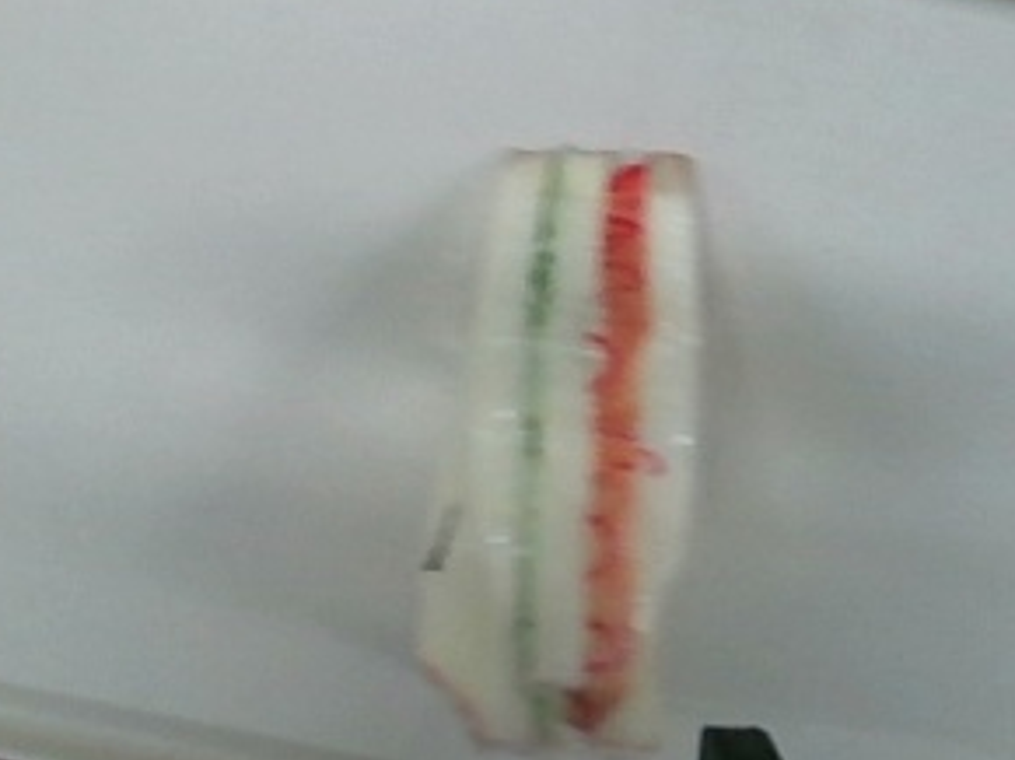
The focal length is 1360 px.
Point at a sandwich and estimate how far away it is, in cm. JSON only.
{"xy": [575, 467], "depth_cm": 29.4}
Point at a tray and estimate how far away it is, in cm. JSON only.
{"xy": [159, 120], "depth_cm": 35.5}
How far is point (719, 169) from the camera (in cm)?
34.8
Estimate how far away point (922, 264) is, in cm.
34.9
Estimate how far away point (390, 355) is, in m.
0.366
